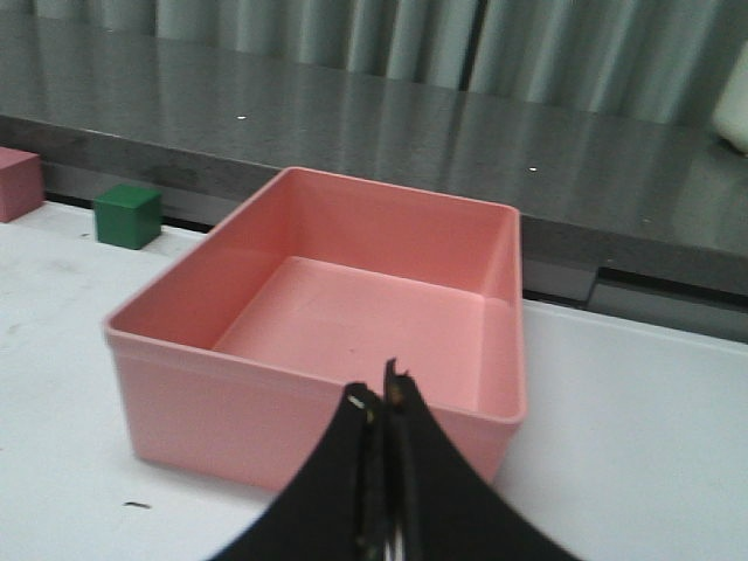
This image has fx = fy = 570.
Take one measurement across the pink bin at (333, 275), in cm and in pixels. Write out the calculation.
Physical size ≈ 25.9 cm
Edges: (107, 335), (520, 320)
Size in pixels = sqrt((520 - 107)^2 + (335 - 320)^2) = 413 px
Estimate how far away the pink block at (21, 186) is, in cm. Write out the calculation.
Physical size ≈ 7.0 cm
Edges: (21, 151), (21, 215)
Size in pixels = 215 - 151 = 64 px
Depth = focal length * physical size / size in pixels = 570 * 7.0 / 64 = 62.3 cm
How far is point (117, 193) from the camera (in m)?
0.61
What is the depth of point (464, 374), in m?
0.49
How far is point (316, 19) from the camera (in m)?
1.15
